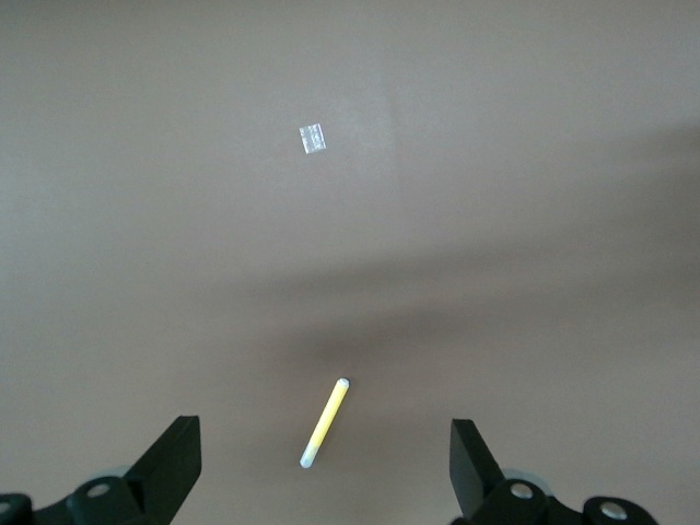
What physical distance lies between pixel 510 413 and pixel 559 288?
0.573 ft

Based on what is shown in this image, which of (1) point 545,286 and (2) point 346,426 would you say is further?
(2) point 346,426

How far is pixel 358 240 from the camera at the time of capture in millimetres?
506

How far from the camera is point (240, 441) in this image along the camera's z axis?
1.843 feet

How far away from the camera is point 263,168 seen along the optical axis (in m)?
0.49

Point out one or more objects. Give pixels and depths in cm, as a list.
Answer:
- yellow pen (325, 422): 54.0 cm

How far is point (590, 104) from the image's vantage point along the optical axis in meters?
0.47

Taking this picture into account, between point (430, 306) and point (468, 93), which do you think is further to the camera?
point (430, 306)

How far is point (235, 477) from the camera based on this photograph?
0.57 m

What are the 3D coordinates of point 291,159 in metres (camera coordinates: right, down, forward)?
(-0.071, -0.125, 0.489)

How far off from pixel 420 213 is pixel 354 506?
407 millimetres

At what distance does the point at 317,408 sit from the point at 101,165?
1.302ft

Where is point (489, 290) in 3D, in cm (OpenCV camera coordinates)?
(16.5, 2.8, 51.5)

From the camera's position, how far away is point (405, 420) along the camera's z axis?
0.55m

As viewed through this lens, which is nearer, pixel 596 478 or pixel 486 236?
pixel 486 236

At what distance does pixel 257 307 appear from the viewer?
525mm

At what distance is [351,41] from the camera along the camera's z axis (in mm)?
463

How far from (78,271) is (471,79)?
1.710ft
